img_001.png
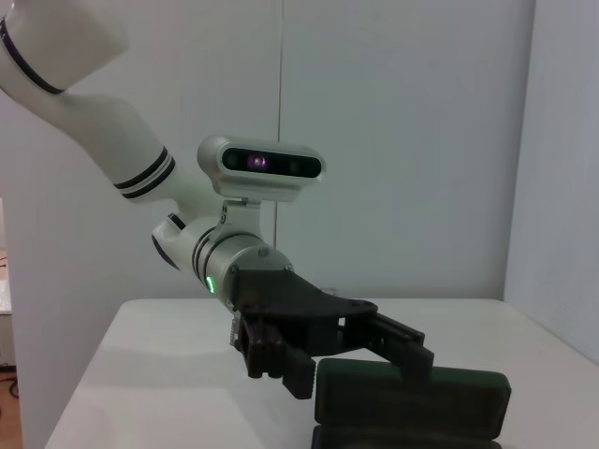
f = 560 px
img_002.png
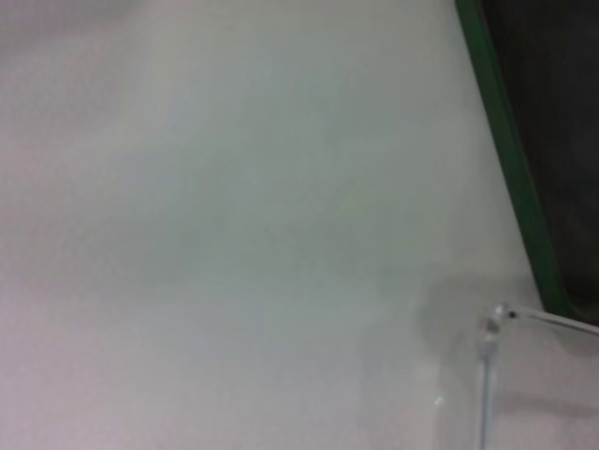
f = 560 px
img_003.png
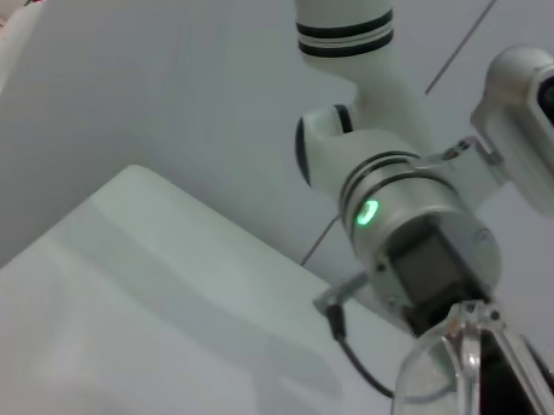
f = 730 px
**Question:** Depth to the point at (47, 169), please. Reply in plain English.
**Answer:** The point at (47, 169) lies at roughly 833 millimeters from the camera.

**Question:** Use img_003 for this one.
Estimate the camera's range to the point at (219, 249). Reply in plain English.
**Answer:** The point at (219, 249) has a depth from the camera of 724 millimeters.

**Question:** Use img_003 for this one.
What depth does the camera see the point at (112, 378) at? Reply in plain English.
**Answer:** Relative to the camera, the point at (112, 378) sits at a depth of 451 millimeters.

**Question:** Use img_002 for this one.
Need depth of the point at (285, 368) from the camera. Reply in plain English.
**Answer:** The image puts the point at (285, 368) at a depth of 224 millimeters.

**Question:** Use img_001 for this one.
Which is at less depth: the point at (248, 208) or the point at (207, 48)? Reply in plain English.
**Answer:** Of the point at (248, 208) and the point at (207, 48), the shallower in depth is the point at (248, 208).

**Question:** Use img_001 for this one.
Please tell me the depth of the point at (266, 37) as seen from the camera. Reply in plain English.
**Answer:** Looking through the camera, the point at (266, 37) is about 793 millimeters away.

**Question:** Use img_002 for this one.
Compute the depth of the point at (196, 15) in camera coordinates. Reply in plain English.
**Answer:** The point at (196, 15) has a depth from the camera of 252 millimeters.

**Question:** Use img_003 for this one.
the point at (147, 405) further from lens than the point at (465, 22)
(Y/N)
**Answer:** N

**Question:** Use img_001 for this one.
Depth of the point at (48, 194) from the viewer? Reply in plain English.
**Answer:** The point at (48, 194) is at a depth of 813 millimeters.

